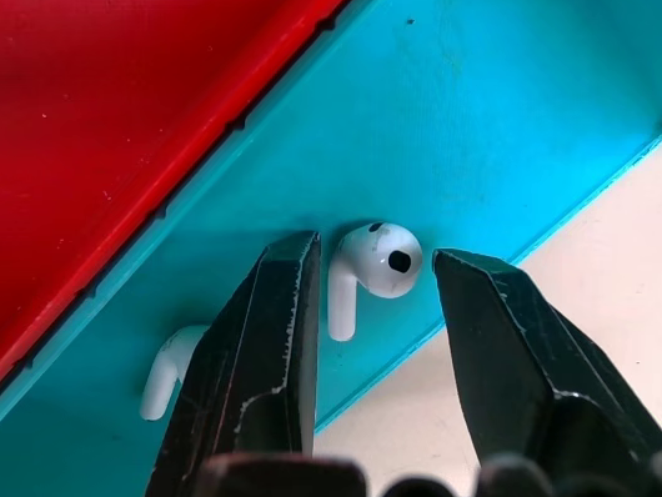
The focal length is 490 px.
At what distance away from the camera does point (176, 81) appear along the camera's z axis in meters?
0.085

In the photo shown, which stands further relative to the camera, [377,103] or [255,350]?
[377,103]

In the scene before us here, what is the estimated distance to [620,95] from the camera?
0.095 m

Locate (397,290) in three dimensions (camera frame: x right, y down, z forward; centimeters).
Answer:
(1.3, 0.8, 9.7)

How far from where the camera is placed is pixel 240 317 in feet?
0.231

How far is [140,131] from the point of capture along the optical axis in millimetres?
88

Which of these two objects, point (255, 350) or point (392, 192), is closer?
point (255, 350)

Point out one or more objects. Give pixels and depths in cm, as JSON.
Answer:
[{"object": "earbud", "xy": [372, 266], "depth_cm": 9.5}, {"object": "teal tray", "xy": [515, 95], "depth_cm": 9.4}]

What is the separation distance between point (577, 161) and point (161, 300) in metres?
0.090

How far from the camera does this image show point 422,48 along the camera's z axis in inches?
3.45

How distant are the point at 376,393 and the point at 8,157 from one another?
93 mm

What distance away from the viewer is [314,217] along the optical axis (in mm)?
100

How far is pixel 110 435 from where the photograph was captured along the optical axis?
112 millimetres

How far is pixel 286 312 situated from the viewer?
2.69 inches

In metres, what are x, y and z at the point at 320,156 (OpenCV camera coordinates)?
(-0.002, -0.017, 0.094)

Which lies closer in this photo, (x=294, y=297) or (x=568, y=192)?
(x=294, y=297)

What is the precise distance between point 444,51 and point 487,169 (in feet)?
0.084

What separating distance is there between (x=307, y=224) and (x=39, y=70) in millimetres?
53
